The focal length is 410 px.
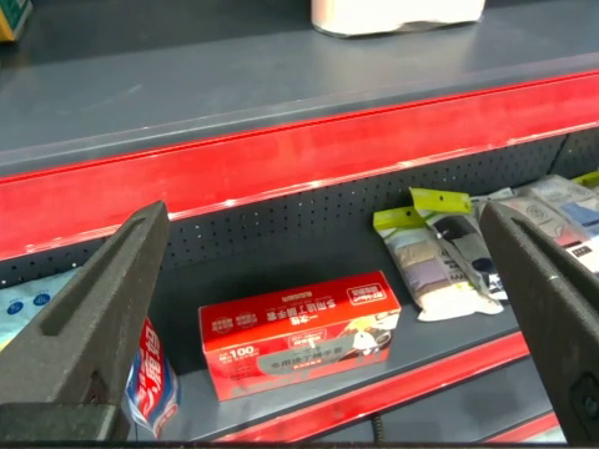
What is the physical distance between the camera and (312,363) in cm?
52.4

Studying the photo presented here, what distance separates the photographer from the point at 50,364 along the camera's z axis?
0.070 metres

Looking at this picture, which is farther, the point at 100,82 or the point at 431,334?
the point at 431,334

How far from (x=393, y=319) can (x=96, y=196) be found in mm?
392

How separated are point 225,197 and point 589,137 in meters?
0.904

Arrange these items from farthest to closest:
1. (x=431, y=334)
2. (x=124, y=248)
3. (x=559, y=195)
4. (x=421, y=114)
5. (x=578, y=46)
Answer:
(x=559, y=195), (x=431, y=334), (x=578, y=46), (x=421, y=114), (x=124, y=248)

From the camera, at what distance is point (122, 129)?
222 mm

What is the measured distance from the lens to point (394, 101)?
248mm

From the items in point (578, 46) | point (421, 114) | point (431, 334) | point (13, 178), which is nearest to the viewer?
point (13, 178)

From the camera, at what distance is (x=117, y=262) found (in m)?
0.098

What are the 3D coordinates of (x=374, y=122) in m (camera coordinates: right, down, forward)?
(0.044, -0.061, 0.247)

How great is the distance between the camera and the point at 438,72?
10.81 inches

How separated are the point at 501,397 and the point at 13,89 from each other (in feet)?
3.538

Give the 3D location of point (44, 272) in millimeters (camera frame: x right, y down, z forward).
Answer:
(-373, 70, 587)

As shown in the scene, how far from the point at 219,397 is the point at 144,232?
0.473m

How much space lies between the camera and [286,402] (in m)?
0.530

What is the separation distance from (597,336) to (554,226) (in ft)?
2.437

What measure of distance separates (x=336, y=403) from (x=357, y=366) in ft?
0.187

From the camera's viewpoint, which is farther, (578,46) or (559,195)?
(559,195)

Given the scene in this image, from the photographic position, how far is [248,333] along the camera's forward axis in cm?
46.8

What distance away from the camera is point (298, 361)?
20.06 inches

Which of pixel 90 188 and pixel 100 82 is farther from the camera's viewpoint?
pixel 100 82

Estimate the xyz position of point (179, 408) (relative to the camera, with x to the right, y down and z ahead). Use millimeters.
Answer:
(-158, 239, 524)
